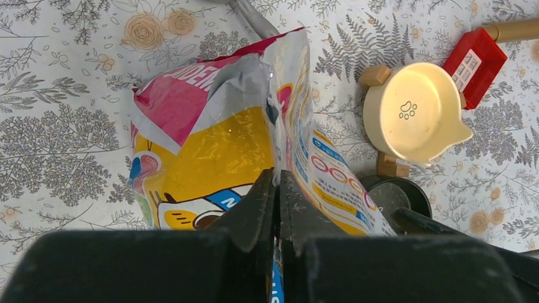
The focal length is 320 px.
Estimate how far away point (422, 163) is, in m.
0.407
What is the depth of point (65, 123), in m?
0.336
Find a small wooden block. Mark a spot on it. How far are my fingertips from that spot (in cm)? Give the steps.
Where the fingertips would meet: pixel (277, 176), depth ≈ 14.9 cm
Small wooden block: pixel (374, 76), depth ≈ 39.7 cm
Forward = object depth − fingertip depth = 39.7 − 14.9 = 24.8 cm
Right of the fingertips ≈ 11.6 cm
Down from the fingertips ≈ -9.2 cm
Straight-line distance = √(forward² + right² + down²) = √(24.8² + 11.6² + (-9.2)²) = 28.9 cm
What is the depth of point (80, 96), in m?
0.338
